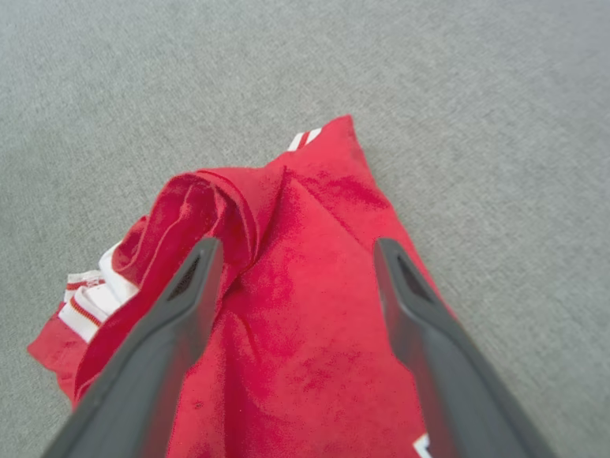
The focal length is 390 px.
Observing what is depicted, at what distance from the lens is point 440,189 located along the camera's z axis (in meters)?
0.198

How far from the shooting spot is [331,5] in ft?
0.890

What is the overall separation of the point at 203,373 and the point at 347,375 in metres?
0.053

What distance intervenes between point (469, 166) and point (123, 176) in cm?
19.5

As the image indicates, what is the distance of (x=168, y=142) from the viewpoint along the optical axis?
0.760ft

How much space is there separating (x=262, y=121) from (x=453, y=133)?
108mm

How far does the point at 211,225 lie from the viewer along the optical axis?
15.4cm

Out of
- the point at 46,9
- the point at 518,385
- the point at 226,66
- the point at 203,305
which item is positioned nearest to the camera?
the point at 203,305

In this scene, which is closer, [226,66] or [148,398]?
[148,398]

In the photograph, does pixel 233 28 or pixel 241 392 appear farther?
pixel 233 28

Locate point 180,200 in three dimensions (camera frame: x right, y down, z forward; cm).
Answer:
(-5.2, -1.2, 15.8)

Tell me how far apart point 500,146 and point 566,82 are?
66mm

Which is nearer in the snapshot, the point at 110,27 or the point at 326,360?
the point at 326,360

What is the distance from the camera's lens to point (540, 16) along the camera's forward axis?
25.4 centimetres

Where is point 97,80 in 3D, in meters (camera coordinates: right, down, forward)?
(-0.146, -0.105, 0.263)

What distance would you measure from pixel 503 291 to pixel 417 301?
10.9 cm

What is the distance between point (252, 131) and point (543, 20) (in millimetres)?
206

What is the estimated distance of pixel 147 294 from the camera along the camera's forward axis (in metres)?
0.153

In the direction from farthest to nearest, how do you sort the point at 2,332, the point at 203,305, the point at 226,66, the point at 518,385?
1. the point at 226,66
2. the point at 2,332
3. the point at 518,385
4. the point at 203,305

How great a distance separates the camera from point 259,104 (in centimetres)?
23.5

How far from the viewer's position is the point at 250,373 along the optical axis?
0.140m

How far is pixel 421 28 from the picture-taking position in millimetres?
253

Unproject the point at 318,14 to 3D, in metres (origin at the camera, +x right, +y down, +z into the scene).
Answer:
(0.009, -0.150, 0.267)
